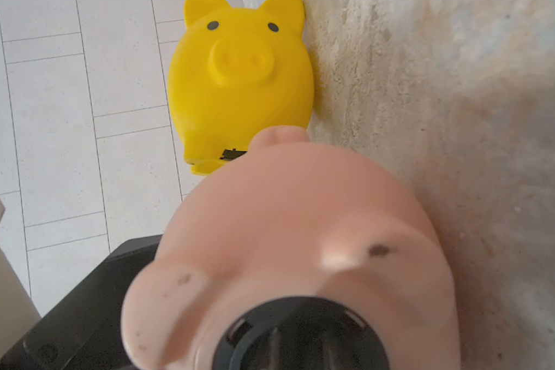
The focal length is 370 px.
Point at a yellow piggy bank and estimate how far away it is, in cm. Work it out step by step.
Location: (239, 70)
Endpoints: (168, 80), (312, 80)
Apparent size = 312 - 168 = 144 px
Real size: about 9.3 cm
Depth = focal length * real size / apparent size = 370 * 9.3 / 144 = 23.9 cm
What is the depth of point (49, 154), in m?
0.671
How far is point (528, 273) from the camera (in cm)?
9.3
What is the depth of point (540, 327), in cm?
9.2
